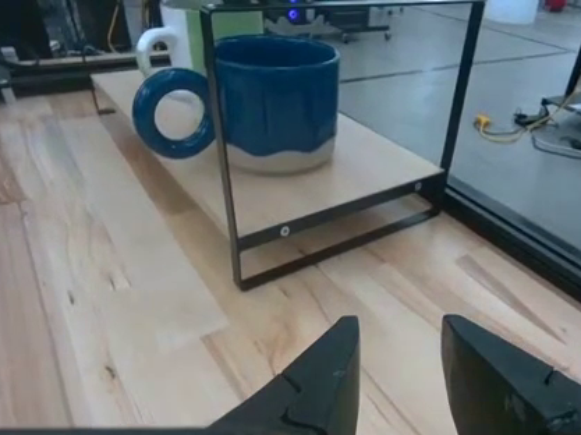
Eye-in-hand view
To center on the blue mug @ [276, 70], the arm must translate left.
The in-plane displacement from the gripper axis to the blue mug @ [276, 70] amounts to 7cm to the left and 6cm up.
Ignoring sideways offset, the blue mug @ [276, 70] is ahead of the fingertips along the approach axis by 25cm.
